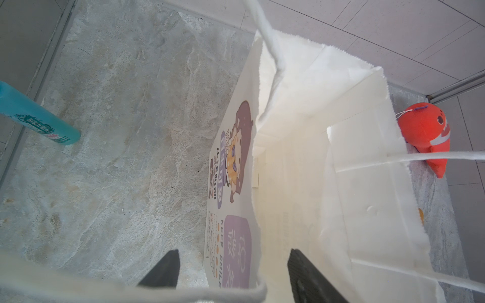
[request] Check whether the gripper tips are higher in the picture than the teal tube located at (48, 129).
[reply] no
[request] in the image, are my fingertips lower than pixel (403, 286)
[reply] no
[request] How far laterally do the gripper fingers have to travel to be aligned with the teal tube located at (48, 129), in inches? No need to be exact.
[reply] 11 in to the left
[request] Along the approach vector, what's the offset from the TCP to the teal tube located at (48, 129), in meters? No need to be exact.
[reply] 0.18 m
